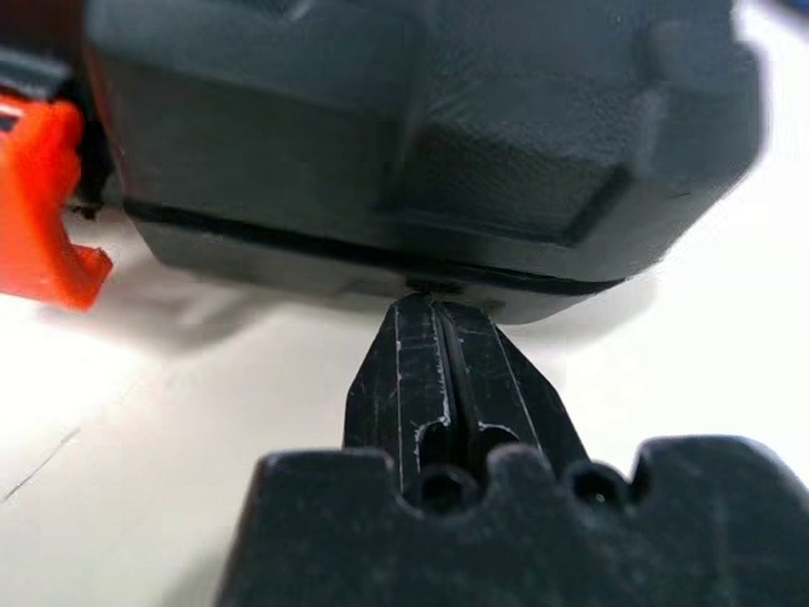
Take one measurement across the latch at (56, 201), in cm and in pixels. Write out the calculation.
Real span ≈ 3.3 cm
Opposite edges: (56, 101), (56, 305)
Span in pixels = 305 − 101 = 204 px
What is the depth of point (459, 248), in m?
0.080
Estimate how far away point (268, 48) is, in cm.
5.9
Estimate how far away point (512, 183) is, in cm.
6.9
